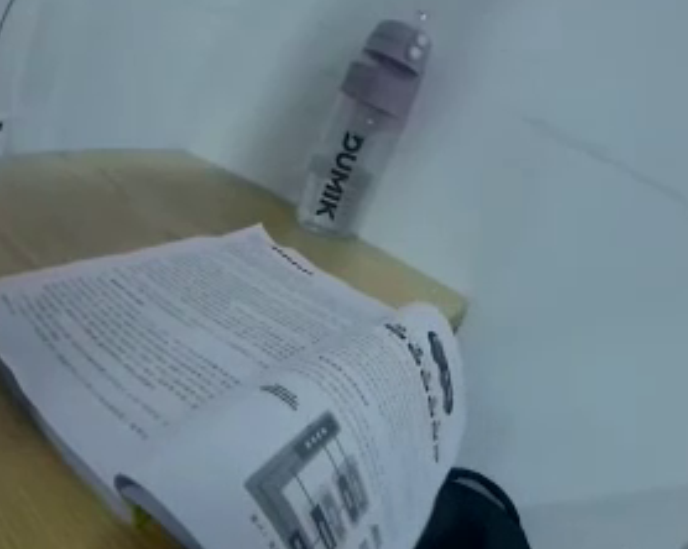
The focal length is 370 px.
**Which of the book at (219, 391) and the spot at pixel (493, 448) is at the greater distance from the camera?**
spot at pixel (493, 448)

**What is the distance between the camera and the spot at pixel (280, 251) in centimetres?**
38.9

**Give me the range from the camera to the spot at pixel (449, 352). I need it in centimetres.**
29.4

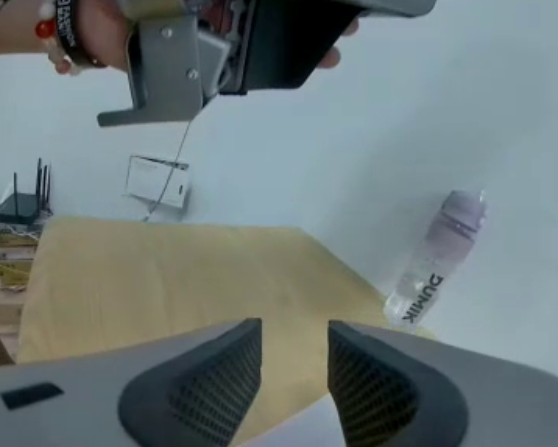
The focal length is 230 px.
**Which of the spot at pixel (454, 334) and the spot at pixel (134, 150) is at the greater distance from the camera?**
spot at pixel (134, 150)

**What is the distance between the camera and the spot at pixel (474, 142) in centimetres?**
35.5

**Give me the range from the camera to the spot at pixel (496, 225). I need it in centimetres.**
32.9

